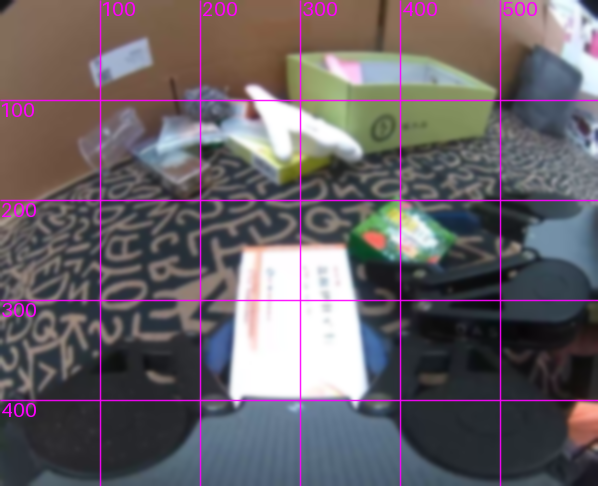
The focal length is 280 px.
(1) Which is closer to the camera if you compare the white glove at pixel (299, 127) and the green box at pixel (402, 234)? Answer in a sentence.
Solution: Between the white glove at pixel (299, 127) and the green box at pixel (402, 234), the lens is nearest to the green box.
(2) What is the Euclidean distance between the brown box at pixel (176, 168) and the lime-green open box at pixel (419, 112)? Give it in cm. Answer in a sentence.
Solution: The vector from the brown box at pixel (176, 168) to the lime-green open box at pixel (419, 112) has a length of 27.1 cm.
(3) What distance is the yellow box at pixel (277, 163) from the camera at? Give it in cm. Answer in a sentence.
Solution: The yellow box at pixel (277, 163) lies at roughly 24.3 cm from the camera.
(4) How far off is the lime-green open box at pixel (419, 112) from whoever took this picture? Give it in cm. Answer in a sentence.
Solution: The camera is separated from the lime-green open box at pixel (419, 112) by 26.9 cm.
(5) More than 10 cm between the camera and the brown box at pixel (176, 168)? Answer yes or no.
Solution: Yes.
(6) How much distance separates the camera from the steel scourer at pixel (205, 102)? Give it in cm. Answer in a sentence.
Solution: From the lens, the steel scourer at pixel (205, 102) is about 27.3 cm away.
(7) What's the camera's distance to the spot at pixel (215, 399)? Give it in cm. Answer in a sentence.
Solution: The distance from the camera to the spot at pixel (215, 399) is 6.1 cm.
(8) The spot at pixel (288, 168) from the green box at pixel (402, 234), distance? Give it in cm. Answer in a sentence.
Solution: Taking depth into account, the spot at pixel (288, 168) and the green box at pixel (402, 234) are 12.0 cm apart.
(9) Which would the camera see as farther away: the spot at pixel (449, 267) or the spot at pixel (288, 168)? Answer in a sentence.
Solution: Of the spot at pixel (449, 267) and the spot at pixel (288, 168), the one sitting further away is the spot at pixel (288, 168).
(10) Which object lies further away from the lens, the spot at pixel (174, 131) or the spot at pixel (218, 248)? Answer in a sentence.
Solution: Of the spot at pixel (174, 131) and the spot at pixel (218, 248), the camera is farther from the spot at pixel (174, 131).
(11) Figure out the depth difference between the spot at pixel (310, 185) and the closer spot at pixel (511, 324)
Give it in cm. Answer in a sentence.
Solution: From the camera, the spot at pixel (310, 185) is more distant than the spot at pixel (511, 324) by 16.9 cm.
